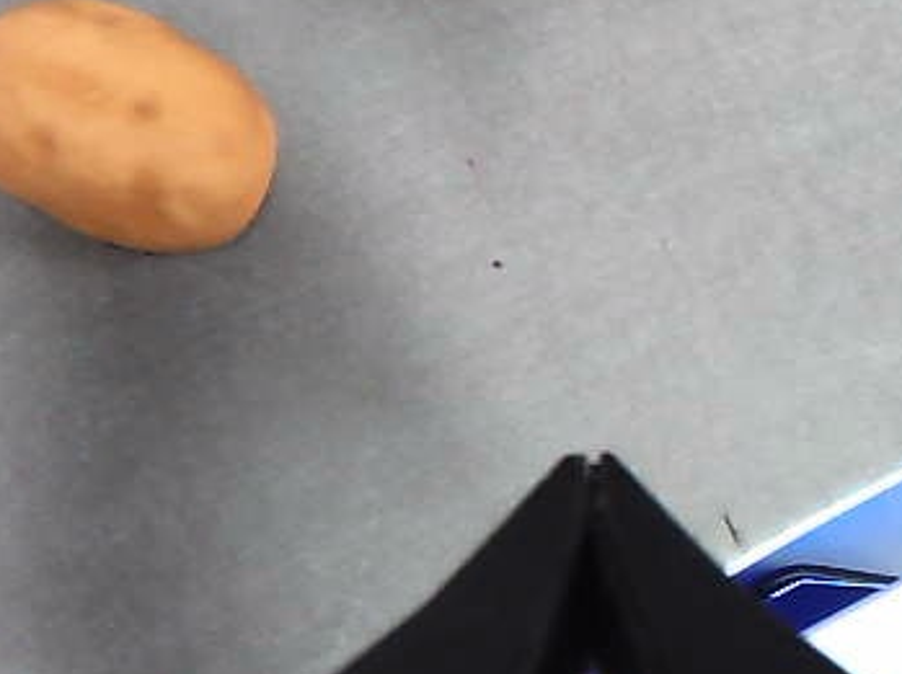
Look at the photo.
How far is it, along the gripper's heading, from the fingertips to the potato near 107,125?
197 mm

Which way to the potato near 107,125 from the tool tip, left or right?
left

